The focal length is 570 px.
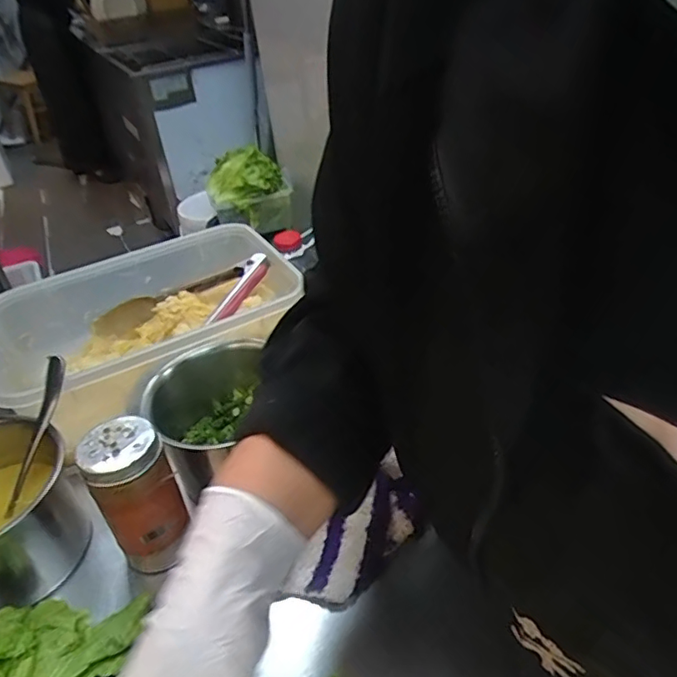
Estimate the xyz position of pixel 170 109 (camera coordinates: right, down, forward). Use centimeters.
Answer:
(-53.9, -73.4, 181.9)

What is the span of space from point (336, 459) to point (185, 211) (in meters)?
1.977

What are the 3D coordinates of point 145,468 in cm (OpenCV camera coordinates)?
(-13.7, 9.2, 40.2)

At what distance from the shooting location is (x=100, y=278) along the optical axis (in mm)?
656

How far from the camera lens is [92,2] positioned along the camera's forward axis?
159.3 cm

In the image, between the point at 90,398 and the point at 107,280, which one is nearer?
the point at 90,398

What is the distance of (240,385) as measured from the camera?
57.2 centimetres

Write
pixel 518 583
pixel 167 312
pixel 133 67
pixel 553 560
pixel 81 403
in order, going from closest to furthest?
pixel 553 560
pixel 518 583
pixel 81 403
pixel 167 312
pixel 133 67

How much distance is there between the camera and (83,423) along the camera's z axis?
534 mm

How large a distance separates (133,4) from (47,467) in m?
1.879

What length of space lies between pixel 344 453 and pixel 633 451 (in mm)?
173

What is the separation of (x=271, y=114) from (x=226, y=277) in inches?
45.84

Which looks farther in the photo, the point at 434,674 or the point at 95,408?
the point at 95,408

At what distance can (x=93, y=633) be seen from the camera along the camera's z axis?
400mm

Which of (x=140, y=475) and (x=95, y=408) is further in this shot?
(x=95, y=408)

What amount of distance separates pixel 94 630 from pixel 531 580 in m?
0.332

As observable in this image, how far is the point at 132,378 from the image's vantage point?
21.75 inches

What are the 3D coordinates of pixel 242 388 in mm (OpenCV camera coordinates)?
(-96, 49, 563)

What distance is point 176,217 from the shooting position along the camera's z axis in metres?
2.087

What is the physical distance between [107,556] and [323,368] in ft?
0.962

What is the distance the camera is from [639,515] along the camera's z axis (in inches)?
6.45

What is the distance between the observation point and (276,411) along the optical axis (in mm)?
329

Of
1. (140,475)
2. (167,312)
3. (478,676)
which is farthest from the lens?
(167,312)
